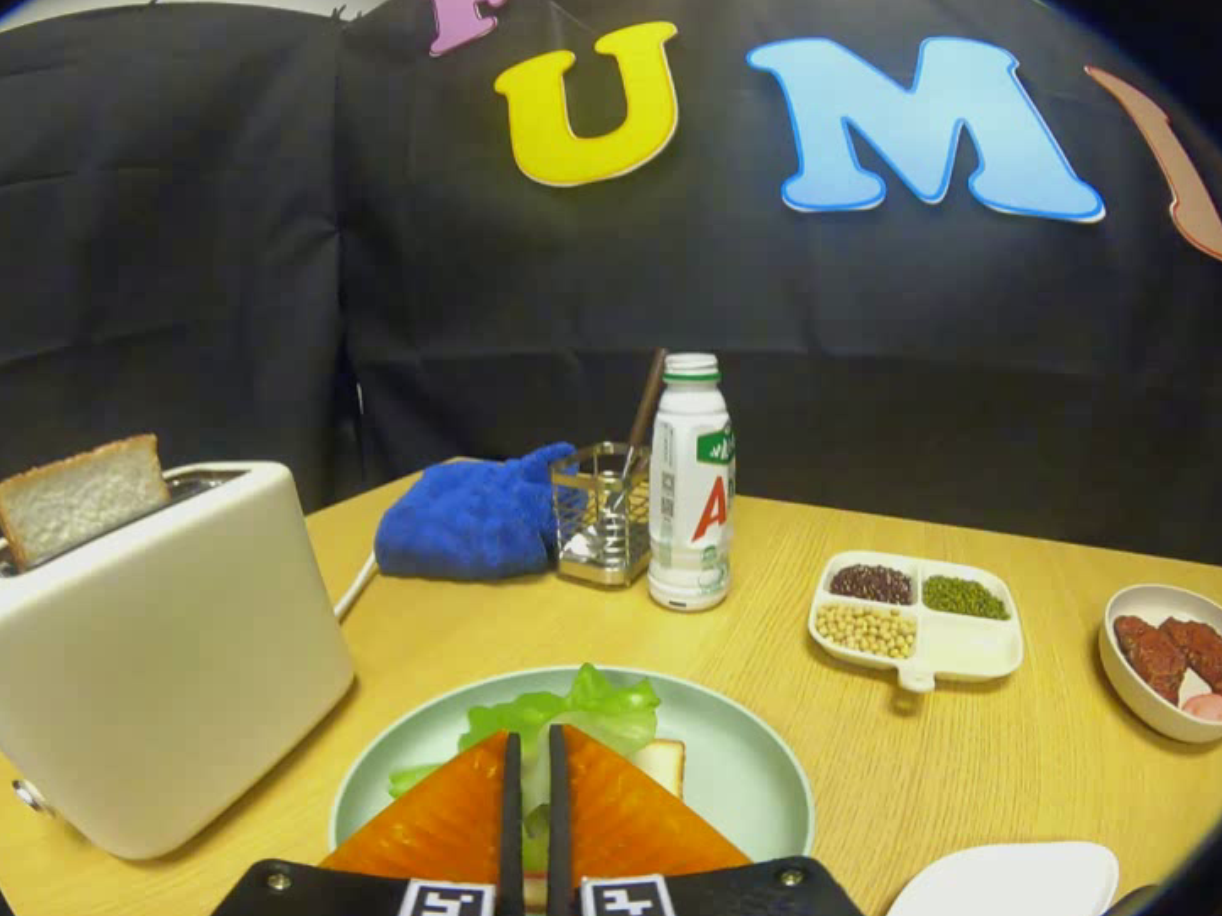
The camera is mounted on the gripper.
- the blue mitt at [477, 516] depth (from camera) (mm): 467
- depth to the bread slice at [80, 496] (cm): 19.6
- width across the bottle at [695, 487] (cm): 5.9
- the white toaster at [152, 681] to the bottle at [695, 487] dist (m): 0.338
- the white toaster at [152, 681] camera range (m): 0.177
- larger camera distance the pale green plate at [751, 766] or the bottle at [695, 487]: bottle
